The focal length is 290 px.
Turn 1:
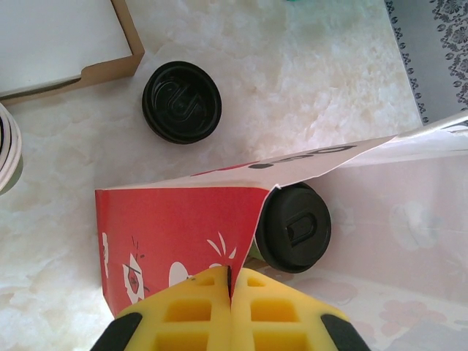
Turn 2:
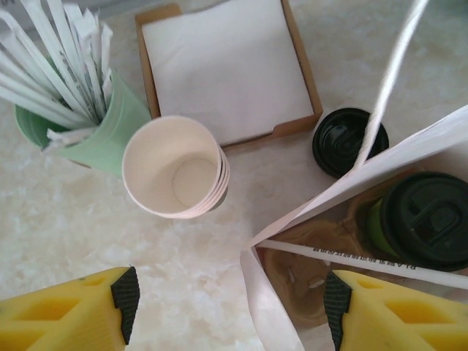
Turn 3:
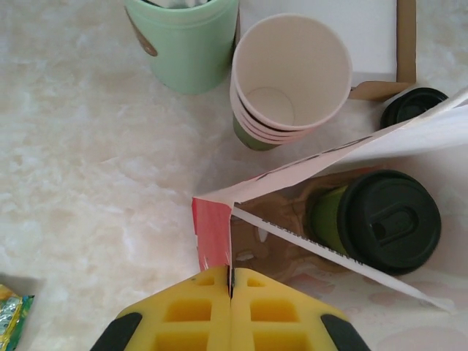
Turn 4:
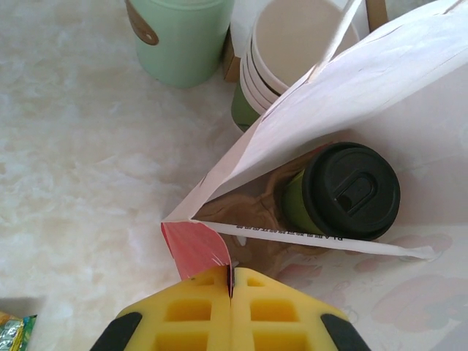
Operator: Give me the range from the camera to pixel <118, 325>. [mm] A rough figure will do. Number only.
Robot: 59
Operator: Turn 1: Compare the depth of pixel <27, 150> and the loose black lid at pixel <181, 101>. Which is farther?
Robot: loose black lid at pixel <181, 101>
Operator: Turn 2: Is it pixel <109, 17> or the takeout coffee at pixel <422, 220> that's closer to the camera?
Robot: takeout coffee at pixel <422, 220>
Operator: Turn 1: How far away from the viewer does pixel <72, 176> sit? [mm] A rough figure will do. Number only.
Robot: 295
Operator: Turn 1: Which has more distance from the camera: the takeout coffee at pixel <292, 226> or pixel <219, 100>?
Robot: pixel <219, 100>
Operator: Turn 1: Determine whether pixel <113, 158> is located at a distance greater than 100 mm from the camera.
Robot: Yes
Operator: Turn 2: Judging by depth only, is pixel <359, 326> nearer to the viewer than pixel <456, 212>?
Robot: Yes
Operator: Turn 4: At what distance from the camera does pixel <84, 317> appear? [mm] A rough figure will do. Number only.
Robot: 298
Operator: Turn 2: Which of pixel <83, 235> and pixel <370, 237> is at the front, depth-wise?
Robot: pixel <370, 237>
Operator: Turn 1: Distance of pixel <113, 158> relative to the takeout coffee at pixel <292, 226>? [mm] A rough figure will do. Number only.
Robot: 203
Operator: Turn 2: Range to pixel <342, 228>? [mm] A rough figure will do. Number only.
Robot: 346
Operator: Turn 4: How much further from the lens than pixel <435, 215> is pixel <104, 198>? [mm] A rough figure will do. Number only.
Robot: 122
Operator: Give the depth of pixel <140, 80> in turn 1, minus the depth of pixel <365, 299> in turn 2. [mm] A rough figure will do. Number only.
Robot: 262
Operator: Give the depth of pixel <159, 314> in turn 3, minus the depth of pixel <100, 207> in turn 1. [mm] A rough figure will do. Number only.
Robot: -205
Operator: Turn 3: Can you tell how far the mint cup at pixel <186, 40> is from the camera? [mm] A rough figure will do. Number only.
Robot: 245
